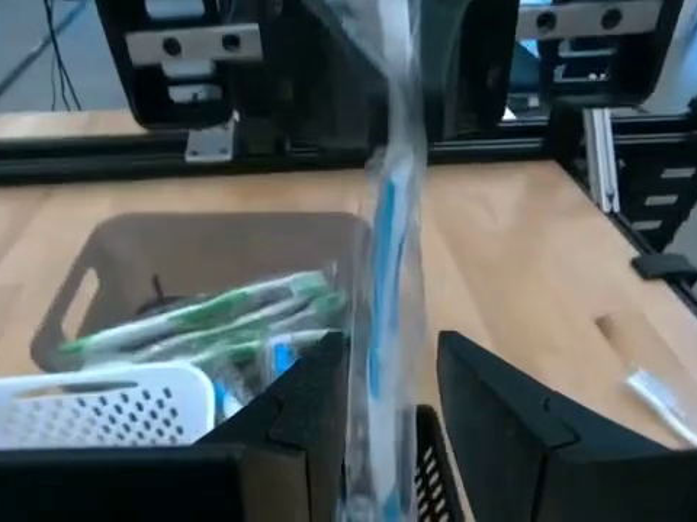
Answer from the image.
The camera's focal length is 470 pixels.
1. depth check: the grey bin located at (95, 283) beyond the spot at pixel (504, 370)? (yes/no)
Yes
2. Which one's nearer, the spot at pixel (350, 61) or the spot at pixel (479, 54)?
The spot at pixel (350, 61)
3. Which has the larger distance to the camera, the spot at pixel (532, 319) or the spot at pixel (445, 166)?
The spot at pixel (445, 166)
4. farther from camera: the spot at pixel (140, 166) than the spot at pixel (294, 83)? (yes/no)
Yes
